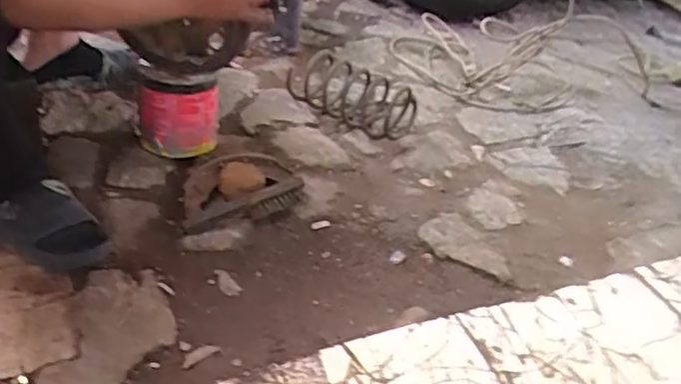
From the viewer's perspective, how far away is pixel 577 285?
1074mm

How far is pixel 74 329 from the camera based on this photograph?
824 mm

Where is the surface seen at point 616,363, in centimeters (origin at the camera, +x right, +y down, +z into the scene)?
(42.9, 26.6, 95.4)

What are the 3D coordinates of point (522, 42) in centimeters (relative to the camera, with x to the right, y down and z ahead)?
(46.1, -37.7, 155.2)

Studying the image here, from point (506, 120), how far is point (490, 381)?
756 mm

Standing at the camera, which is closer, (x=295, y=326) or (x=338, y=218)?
(x=295, y=326)

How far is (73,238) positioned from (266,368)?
0.34m

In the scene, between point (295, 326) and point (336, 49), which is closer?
point (295, 326)

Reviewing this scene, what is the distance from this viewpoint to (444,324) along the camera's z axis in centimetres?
97.3

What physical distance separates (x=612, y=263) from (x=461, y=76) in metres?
0.73

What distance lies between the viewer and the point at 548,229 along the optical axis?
1.16 meters

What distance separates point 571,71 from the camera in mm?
1548

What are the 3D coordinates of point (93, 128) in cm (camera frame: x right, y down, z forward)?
(-47.6, -12.2, 118.3)

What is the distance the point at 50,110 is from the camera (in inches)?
45.80

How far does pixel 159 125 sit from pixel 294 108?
15.29 inches

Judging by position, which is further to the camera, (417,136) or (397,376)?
(417,136)

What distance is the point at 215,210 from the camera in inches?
41.12

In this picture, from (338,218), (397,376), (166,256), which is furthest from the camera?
(338,218)

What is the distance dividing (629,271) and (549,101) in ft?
1.84

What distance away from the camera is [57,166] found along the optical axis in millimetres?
1061

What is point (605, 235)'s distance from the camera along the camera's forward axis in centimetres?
119.2

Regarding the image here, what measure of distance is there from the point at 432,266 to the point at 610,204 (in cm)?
47.8

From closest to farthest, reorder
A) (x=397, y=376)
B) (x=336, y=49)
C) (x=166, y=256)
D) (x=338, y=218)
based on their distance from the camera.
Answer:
(x=397, y=376)
(x=166, y=256)
(x=338, y=218)
(x=336, y=49)
